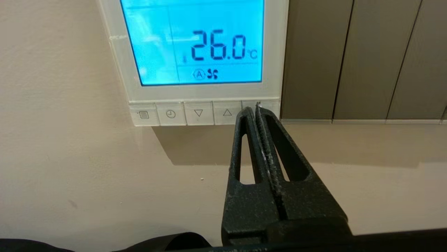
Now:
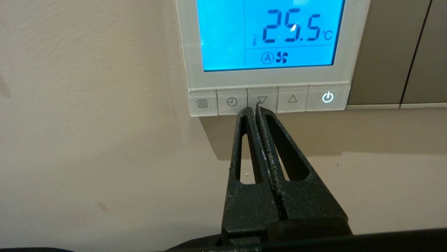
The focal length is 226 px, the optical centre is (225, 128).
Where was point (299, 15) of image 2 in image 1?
[223, 35]
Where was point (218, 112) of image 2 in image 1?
[159, 123]
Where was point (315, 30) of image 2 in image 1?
[240, 50]
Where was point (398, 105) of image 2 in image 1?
[331, 120]
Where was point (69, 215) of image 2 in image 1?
[42, 210]
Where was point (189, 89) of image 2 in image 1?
[130, 102]
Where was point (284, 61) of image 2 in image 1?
[215, 77]
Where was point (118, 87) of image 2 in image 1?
[73, 96]
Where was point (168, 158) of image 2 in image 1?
[127, 161]
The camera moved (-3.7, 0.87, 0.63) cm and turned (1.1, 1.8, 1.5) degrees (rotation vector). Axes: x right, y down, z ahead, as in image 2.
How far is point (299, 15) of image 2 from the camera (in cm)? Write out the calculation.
Same point in image 1: (223, 35)
Lens distortion: small
Corrected for the turn = (223, 35) rotated by (-1.1, -1.8, -1.5) degrees = (214, 40)
Disparity in x = 214 - 299 = -85 px
Pixels from centre = 214 - 225 = -11 px
Depth = (focal length * move right - pixels from centre * move ahead) / disparity = (226 * (-3.7) - (-11) * 0.63) / (-85) = (-836.2 - (-6.93)) / (-85) = -829.27 / (-85) = 9.8 cm
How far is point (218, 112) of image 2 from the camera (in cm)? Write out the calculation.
Same point in image 1: (159, 123)
Lens distortion: small
Corrected for the turn = (159, 123) rotated by (-1.1, -1.8, -1.5) degrees = (151, 129)
Disparity in x = 151 - 218 = -67 px
Pixels from centre = 151 - 225 = -74 px
Depth = (focal length * move right - pixels from centre * move ahead) / disparity = (226 * (-3.7) - (-74) * 0.63) / (-67) = (-836.2 - (-46.62)) / (-67) = -789.58 / (-67) = 11.8 cm
